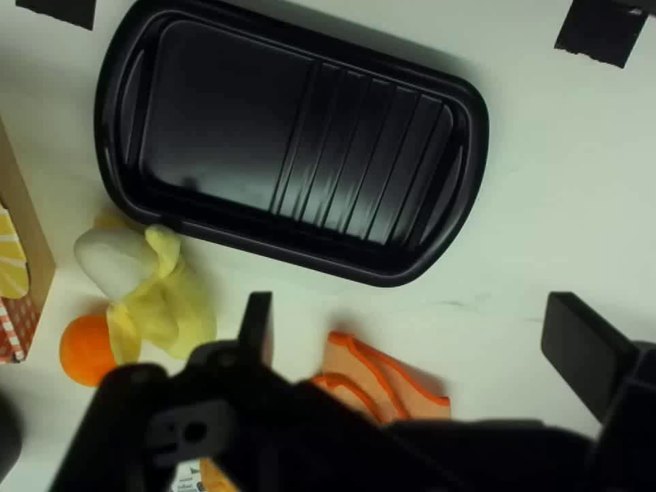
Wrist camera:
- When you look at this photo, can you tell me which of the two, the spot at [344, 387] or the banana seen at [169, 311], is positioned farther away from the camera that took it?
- the spot at [344, 387]
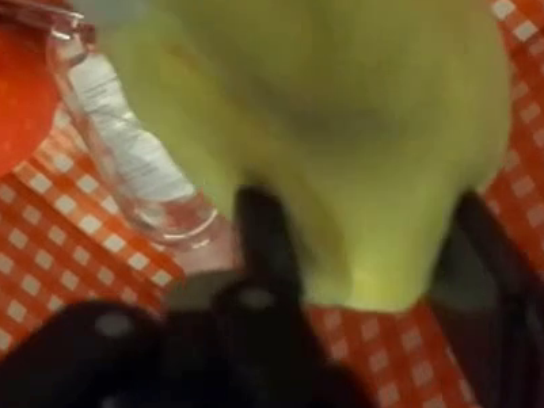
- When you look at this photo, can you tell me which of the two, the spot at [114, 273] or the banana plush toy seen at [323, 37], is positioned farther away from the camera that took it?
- the spot at [114, 273]
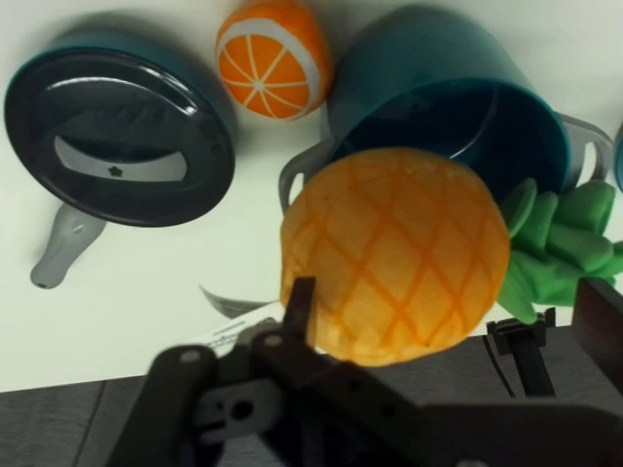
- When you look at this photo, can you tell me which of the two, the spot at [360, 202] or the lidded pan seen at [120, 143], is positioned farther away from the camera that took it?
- the lidded pan seen at [120, 143]
